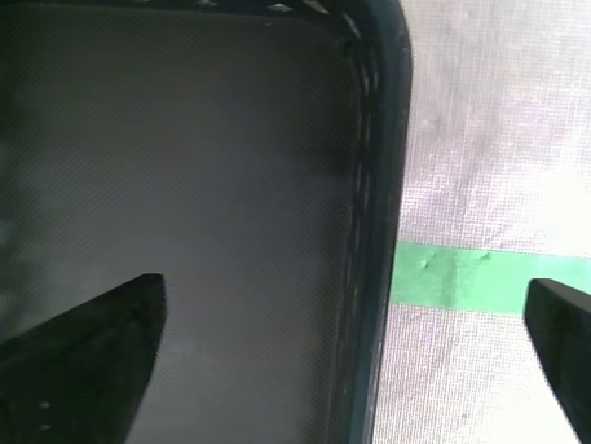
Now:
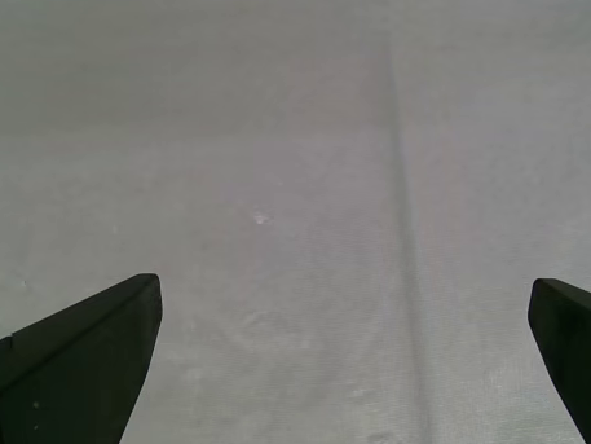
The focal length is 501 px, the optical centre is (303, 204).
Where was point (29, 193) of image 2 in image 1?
out of view
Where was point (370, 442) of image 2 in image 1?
out of view
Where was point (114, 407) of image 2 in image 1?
on the gripper
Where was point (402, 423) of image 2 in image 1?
out of view
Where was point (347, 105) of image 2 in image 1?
out of view
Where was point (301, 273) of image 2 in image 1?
out of view
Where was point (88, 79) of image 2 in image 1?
out of view
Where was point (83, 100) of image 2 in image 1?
out of view
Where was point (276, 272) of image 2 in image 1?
out of view
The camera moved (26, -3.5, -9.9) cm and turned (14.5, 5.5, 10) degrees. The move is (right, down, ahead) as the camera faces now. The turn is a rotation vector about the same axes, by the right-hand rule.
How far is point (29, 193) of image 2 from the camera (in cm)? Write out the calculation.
Same point in image 1: out of view, so can't triangulate
Depth by eye ≈ 24.9 cm
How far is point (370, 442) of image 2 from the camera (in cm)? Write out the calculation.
Same point in image 1: out of view, so can't triangulate
Depth by eye ≈ 24.6 cm
